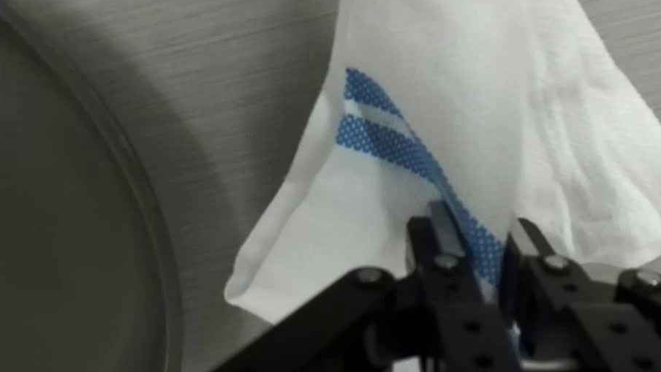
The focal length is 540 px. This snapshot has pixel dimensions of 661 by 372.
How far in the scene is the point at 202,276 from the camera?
0.893 feet

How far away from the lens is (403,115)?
16.4 centimetres

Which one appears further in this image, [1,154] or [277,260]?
[1,154]

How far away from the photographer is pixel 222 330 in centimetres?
28.1

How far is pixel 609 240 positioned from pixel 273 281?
120 mm

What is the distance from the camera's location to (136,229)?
0.864 feet

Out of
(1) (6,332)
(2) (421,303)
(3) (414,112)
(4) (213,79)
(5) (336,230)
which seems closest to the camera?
(2) (421,303)

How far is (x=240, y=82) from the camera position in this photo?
0.240m

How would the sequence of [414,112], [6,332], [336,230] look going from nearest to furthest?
1. [414,112]
2. [336,230]
3. [6,332]

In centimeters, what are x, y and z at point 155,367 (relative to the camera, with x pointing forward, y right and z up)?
(26.3, -8.3, -8.6)

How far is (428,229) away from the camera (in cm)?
15.3

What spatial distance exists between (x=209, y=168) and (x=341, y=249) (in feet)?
0.300

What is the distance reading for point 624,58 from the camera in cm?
22.4

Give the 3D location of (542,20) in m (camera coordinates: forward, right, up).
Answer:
(0.166, 0.068, 0.053)

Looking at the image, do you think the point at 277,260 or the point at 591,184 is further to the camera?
the point at 277,260

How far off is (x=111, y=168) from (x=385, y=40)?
0.154 metres

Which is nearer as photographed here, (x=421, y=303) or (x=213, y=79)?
(x=421, y=303)

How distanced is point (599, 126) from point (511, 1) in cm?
5.2

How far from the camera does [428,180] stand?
0.169 meters

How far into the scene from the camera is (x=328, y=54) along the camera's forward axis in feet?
0.766

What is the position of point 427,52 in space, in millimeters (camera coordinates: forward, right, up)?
(155, 28, 39)

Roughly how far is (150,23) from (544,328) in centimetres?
20.0

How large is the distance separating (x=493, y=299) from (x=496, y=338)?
0.053 metres
